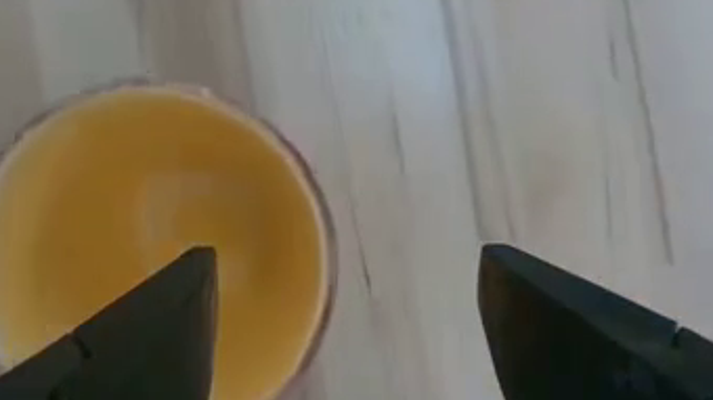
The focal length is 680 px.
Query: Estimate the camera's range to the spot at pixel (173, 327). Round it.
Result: It's roughly 0.08 metres from the lens.
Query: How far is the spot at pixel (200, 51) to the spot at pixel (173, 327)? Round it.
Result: approx 0.19 metres
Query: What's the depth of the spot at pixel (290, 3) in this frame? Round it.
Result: It's roughly 0.25 metres from the lens.
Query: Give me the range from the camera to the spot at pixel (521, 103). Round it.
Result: I'd say 0.27 metres.
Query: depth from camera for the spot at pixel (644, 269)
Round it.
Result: I'd say 0.28 metres.
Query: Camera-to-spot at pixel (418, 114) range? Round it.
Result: It's about 0.26 metres away.
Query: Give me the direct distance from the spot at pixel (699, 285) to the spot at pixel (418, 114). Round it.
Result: Somewhere around 0.13 metres.
